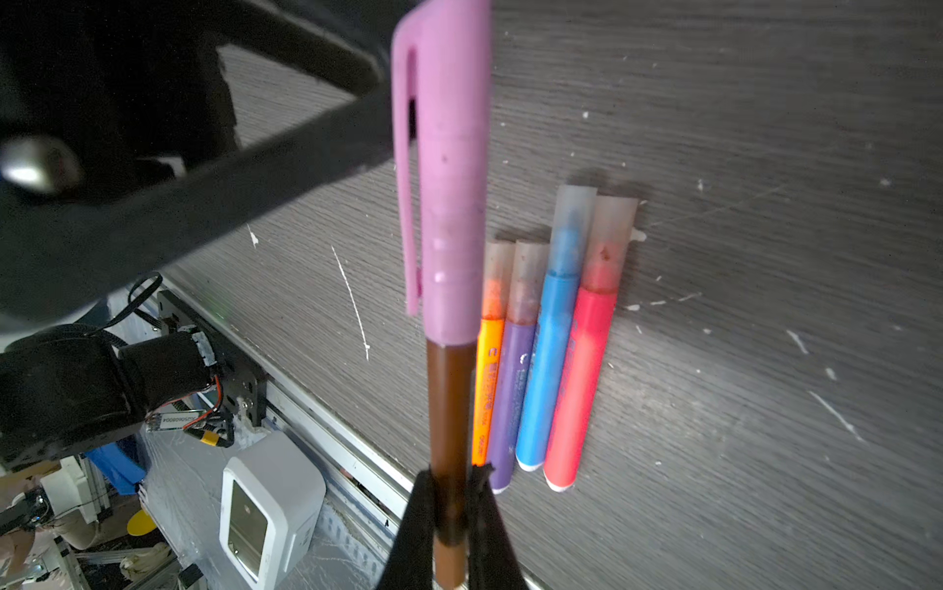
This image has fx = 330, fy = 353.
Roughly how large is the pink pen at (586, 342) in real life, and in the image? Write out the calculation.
Physical size ~ 13.1 cm
Edge pixels: (555, 490), (618, 197)
Size in the image = sqrt((618 - 555)**2 + (490 - 197)**2) = 300 px
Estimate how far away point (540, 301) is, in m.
0.15
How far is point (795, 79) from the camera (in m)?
0.10
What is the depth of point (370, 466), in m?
0.26
